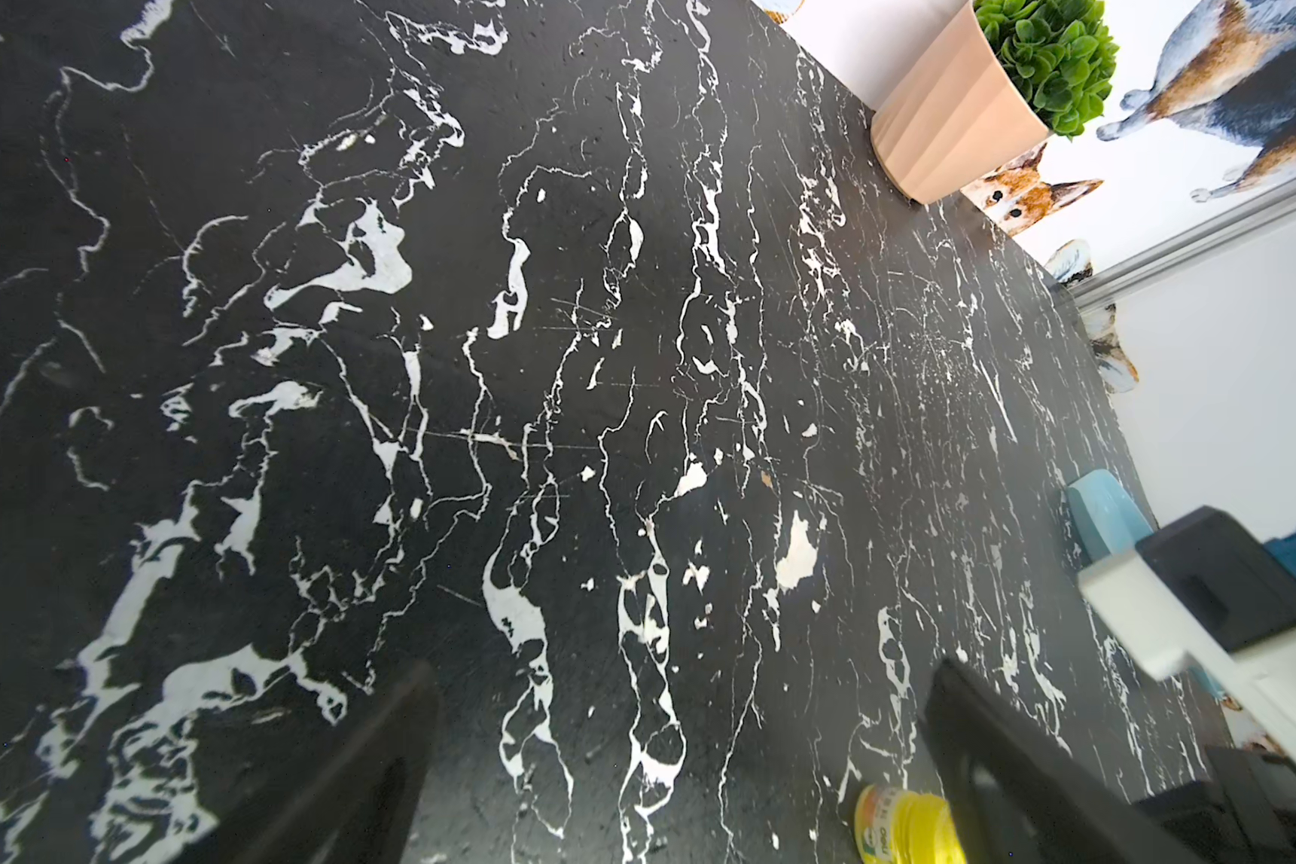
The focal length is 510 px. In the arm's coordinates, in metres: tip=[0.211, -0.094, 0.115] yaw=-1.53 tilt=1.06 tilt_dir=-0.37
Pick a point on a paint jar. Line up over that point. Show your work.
Paint jar: at (904, 831)
Spot straight below the gripper: (507, 679)
Gap right in the picture: about 0.172 m
Gap up in the picture: about -0.056 m
Picture right, in the arm's axes = (cos(yaw), sin(yaw)) = (cos(-1.53), sin(-1.53)) = (0.041, -0.999)
Picture up, in the arm's axes = (-sin(yaw), cos(yaw)) = (0.999, 0.041)
Move = gap right * picture right + gap up * picture up = 0.172 * (0.041, -0.999) + (-0.056) * (0.999, 0.041) = (-0.049, -0.174) m
Goal = tip + move = (0.211, -0.094) + (-0.049, -0.174) = (0.162, -0.268) m
Length of the move = sqrt((-0.049)^2 + (-0.174)^2) = 0.181 m
Lined up to begin with (within 0.02 m)? 0.181 >= 0.02, so no
